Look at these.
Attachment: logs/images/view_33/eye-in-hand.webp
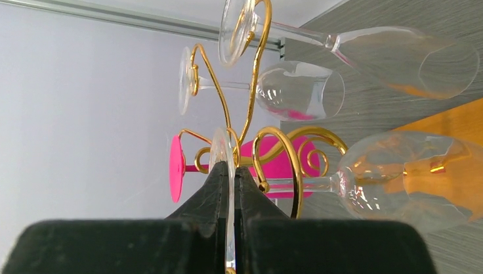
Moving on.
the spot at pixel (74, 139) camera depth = 66.6 centimeters
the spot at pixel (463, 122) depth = 34.3 centimeters
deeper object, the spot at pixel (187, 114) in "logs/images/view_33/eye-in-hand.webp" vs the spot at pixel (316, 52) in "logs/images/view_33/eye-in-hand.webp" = the spot at pixel (187, 114) in "logs/images/view_33/eye-in-hand.webp"
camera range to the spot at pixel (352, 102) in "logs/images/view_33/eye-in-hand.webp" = 54.5 centimeters
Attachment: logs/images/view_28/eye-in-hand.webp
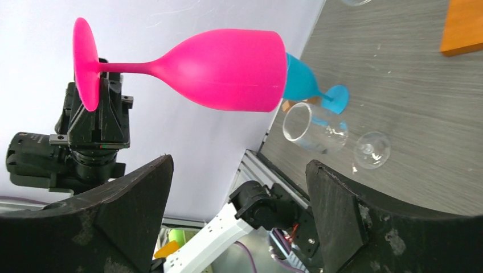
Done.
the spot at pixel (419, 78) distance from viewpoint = 39.4 centimeters
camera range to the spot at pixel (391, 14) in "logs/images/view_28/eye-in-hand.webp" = 47.3 centimeters
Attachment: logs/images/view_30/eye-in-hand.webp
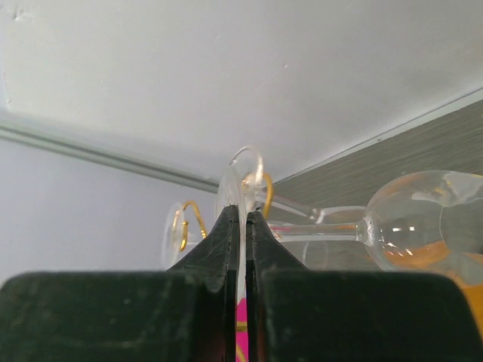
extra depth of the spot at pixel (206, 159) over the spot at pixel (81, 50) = 30.0 centimeters
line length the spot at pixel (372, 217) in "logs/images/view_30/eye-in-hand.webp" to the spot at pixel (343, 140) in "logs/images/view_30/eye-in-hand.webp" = 46.2 centimeters
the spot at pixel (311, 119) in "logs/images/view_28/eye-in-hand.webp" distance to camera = 33.0 centimeters
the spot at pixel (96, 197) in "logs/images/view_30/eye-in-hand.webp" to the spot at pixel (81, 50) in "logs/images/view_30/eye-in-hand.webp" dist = 37.8 centimeters
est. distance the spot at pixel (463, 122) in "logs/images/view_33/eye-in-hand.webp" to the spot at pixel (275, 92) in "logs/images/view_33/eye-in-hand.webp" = 23.6 centimeters
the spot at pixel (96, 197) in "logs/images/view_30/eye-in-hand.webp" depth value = 75.3 centimeters
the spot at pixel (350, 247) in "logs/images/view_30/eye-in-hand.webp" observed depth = 55.9 centimeters
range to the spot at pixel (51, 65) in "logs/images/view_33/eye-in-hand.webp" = 64.4 centimeters
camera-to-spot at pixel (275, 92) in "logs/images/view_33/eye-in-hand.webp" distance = 31.2 centimeters
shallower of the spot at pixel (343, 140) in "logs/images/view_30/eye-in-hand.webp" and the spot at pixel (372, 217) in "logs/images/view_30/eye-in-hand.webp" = the spot at pixel (372, 217) in "logs/images/view_30/eye-in-hand.webp"
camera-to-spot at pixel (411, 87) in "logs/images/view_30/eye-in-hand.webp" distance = 46.6 centimeters
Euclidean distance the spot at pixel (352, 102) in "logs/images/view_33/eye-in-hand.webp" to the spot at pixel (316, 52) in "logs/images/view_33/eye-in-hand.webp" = 17.3 centimeters
